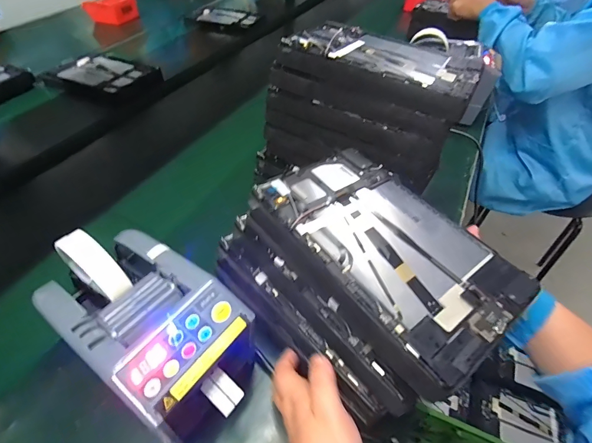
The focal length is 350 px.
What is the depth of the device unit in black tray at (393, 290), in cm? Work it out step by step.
Edges: (257, 185), (482, 363)
Real size ≈ 27.1 cm
Size in pixels = √((482 - 257)² + (363 - 185)²) = 287 px
Depth = focal length · real size / size in pixels = 350 · 27.1 / 287 = 33.0 cm
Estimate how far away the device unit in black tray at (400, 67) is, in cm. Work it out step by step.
Edges: (280, 44), (489, 95)
Real size ≈ 28.0 cm
Size in pixels = √((489 - 280)² + (95 - 44)²) = 215 px
Depth = focal length · real size / size in pixels = 350 · 28.0 / 215 = 45.6 cm
